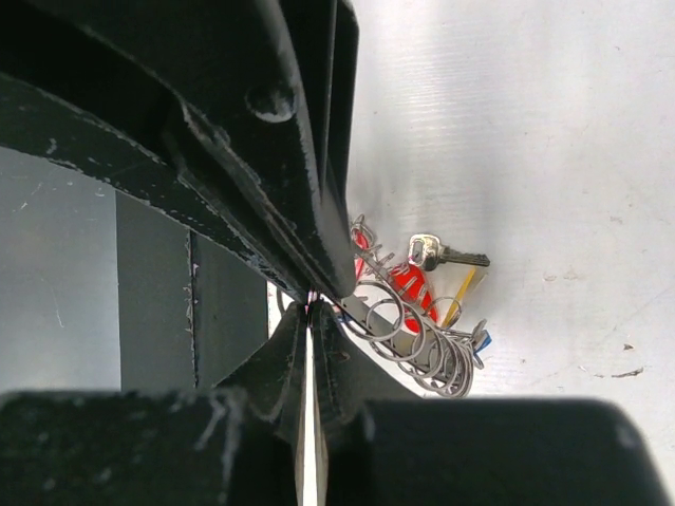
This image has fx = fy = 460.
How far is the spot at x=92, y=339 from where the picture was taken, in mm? 366 millimeters
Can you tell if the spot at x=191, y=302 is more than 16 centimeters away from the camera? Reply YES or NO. YES
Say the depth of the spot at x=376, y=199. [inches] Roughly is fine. 12 inches
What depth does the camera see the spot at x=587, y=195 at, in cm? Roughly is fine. 29 centimeters
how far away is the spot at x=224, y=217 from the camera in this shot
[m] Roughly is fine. 0.11 meters
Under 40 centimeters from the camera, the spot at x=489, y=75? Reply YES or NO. YES
